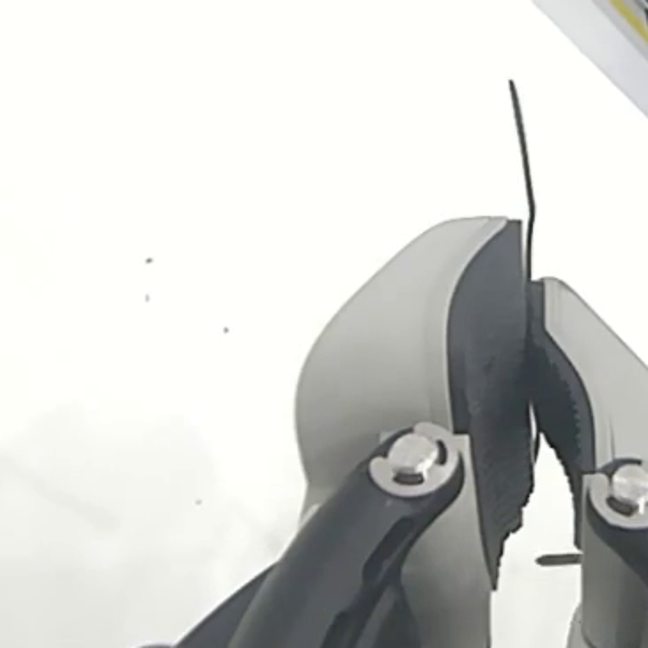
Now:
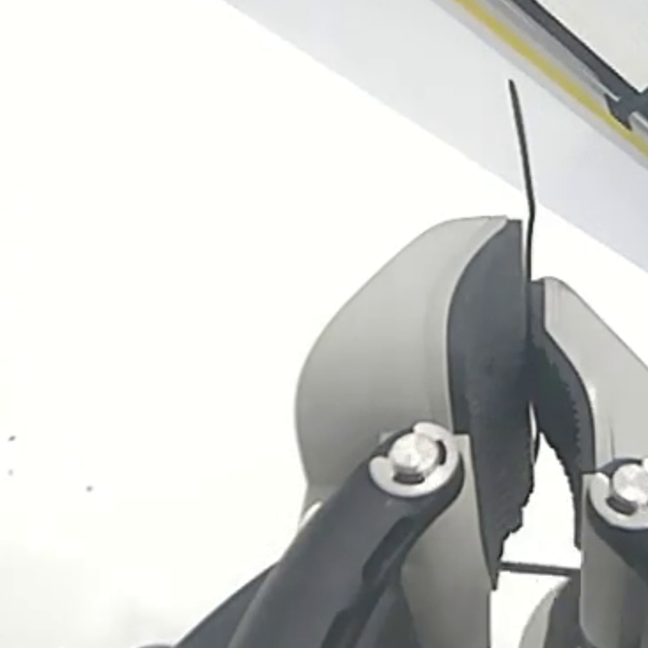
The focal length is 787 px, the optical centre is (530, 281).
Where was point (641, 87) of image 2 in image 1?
out of view
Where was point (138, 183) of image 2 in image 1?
[267, 3]
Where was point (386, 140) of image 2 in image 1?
[495, 6]
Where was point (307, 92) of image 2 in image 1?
out of view
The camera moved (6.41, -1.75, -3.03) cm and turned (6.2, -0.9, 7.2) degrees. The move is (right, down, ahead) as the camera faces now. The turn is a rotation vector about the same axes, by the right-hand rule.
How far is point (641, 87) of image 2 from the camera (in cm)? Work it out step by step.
In image 1: out of view, so can't triangulate
Estimated depth ≈ 282.4 cm
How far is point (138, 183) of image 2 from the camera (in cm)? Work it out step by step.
In image 1: (267, 3)
Lens distortion: small
Corrected for the turn = (267, 3) rotated by (-6.2, 0.9, -7.2) degrees = (262, 129)
Disparity in x = 262 - 138 = 124 px
Pixels from centre = 262 - 530 = -268 px
Depth = (focal length * move right - pixels from centre * move ahead) / disparity = (787 * 6.41 - (-268) * (-3.03)) / 124 = (5044.67 - 812.04) / 124 = 4232.63 / 124 = 34.1 cm
